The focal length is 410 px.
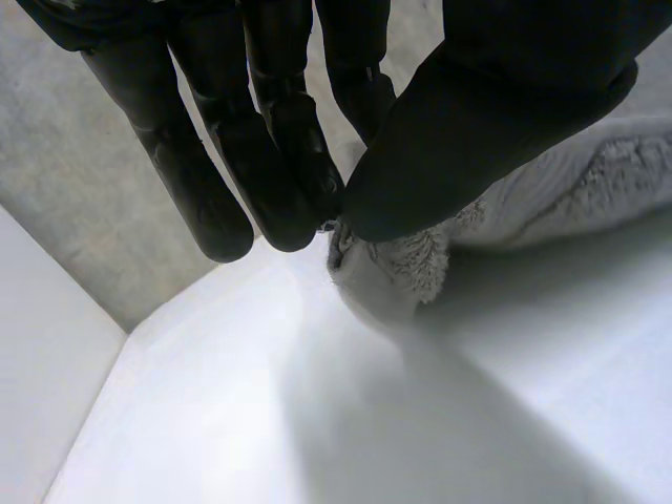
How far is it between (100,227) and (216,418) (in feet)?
1.453

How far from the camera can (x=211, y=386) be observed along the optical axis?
31.4cm

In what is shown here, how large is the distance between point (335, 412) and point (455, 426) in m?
0.068

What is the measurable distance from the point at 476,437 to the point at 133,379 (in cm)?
39.5

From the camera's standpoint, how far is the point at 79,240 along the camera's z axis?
0.591 meters

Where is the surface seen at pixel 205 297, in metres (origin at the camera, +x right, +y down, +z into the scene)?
(-0.171, 0.055, 0.536)

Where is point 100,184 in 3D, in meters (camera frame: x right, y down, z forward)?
(-0.335, -0.101, 0.580)

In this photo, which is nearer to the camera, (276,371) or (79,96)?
(276,371)

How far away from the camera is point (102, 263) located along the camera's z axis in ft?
1.989

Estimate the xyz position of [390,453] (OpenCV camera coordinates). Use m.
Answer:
(0.022, 0.081, 0.167)

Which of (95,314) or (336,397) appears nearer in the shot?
(336,397)

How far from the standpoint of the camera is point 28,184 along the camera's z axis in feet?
1.829

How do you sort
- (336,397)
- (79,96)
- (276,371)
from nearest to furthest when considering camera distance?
(336,397) → (276,371) → (79,96)

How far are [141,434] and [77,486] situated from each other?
61 millimetres

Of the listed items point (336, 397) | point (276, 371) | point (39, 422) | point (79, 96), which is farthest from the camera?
point (79, 96)

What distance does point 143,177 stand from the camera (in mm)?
592

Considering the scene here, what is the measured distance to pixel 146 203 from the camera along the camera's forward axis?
1.974ft

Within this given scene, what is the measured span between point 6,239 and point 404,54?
61.3cm

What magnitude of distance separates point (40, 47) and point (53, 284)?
30.5cm

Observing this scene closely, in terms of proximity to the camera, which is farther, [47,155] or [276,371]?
[47,155]

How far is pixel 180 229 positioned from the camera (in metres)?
0.623

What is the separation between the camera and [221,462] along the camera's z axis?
0.230 meters

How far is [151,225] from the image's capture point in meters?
0.611
